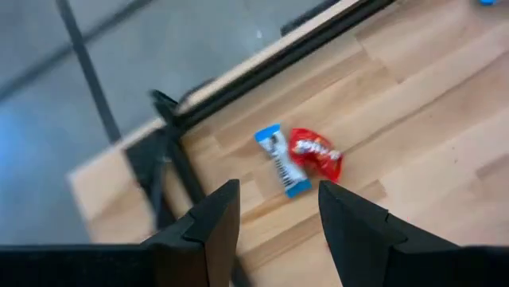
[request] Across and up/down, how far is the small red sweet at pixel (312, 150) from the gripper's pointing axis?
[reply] 2.1 inches right, 2.1 inches down
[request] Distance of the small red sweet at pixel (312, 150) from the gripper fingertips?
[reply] 7.9 inches
